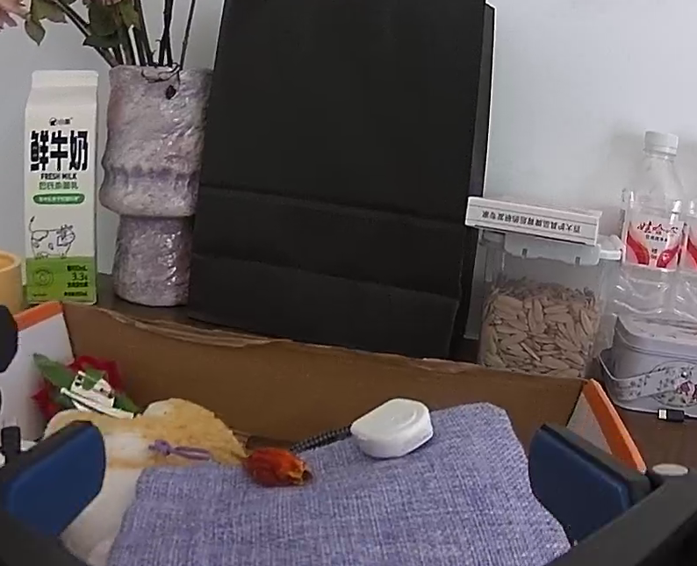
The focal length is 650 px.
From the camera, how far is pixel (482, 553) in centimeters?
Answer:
17.6 cm
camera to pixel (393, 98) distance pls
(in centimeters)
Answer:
53.2 cm
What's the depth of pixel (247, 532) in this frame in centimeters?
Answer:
18.6 cm
